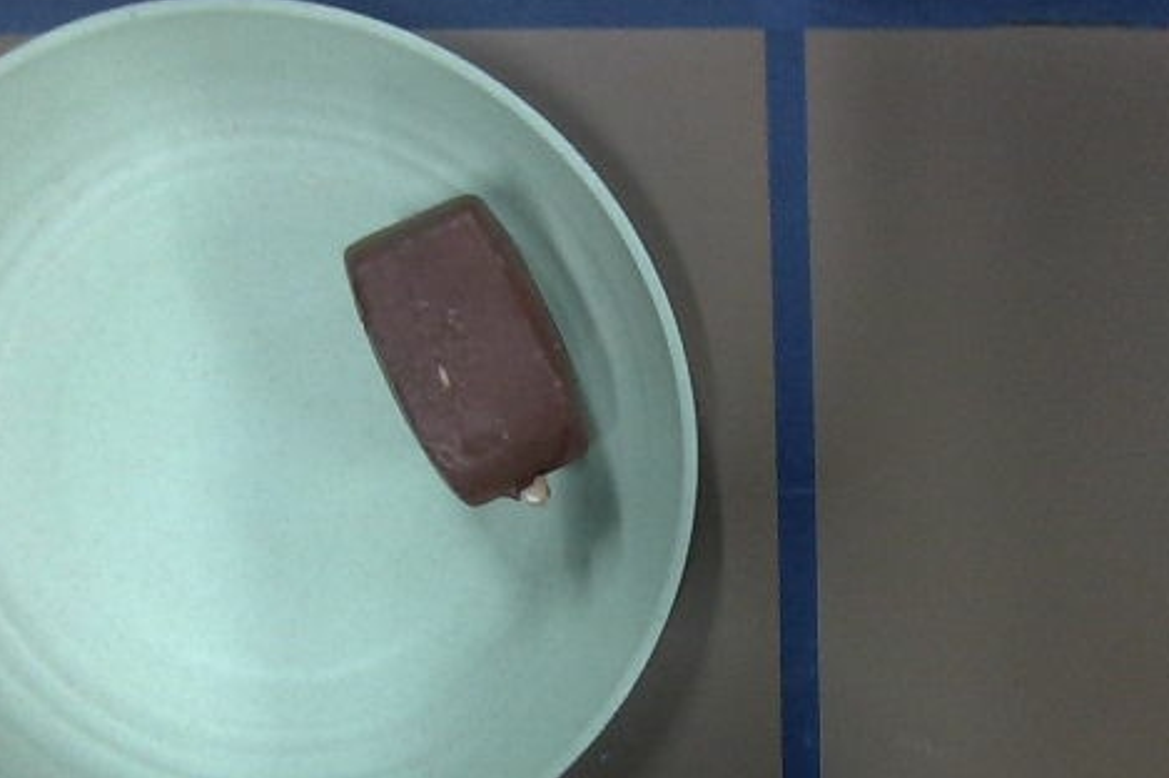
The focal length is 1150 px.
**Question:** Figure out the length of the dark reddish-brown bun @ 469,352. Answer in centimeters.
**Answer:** 6.6 centimeters

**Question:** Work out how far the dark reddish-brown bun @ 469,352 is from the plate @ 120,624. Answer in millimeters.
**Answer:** 118 millimeters

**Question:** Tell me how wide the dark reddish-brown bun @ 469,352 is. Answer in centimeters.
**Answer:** 3.7 centimeters

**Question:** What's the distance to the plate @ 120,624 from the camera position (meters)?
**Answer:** 0.280 meters

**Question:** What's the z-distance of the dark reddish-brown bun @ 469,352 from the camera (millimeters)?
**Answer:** 239 millimeters

